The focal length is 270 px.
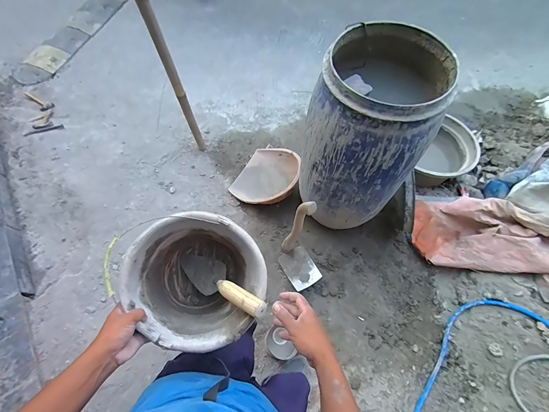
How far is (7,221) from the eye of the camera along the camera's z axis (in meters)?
1.543

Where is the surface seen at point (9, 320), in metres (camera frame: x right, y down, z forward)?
(-1.264, 0.545, 1.297)

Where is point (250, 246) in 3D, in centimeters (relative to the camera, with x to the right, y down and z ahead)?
(-5.3, 9.1, 60.3)

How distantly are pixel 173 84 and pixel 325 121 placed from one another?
3.100 feet

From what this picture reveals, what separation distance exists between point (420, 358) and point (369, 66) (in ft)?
4.598

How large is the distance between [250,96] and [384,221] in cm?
139.4

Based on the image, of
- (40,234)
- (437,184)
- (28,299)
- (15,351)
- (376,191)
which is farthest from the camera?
(437,184)

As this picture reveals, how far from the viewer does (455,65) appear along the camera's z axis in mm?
890

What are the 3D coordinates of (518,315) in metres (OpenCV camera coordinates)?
(1.178, 0.527, 1.314)

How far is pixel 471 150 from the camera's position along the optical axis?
69.70 inches

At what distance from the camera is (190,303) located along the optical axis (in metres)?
0.722

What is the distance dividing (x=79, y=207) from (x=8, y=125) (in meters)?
0.972

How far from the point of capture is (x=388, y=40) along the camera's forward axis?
1.017 m

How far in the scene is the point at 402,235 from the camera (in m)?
1.649

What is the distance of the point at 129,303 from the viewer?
525 mm

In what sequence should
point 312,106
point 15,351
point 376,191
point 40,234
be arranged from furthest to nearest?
point 40,234 → point 15,351 → point 376,191 → point 312,106

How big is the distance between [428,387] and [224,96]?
226.3cm

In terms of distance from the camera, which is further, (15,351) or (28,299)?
(28,299)

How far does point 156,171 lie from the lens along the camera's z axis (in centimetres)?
185.9

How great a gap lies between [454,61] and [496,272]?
111.2cm

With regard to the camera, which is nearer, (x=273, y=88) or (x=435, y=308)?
(x=435, y=308)

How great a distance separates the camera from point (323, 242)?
5.485 feet
